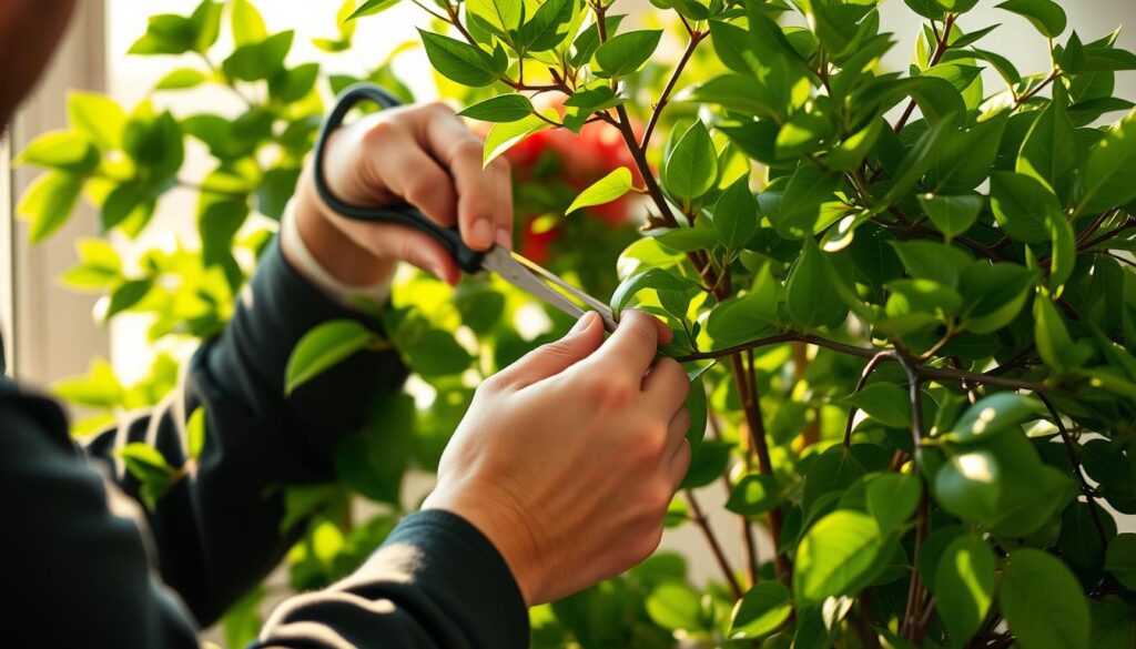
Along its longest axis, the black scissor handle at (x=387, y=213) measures 0.107m.
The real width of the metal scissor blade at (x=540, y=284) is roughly 0.012m.
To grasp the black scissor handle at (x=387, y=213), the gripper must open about 0.064m.
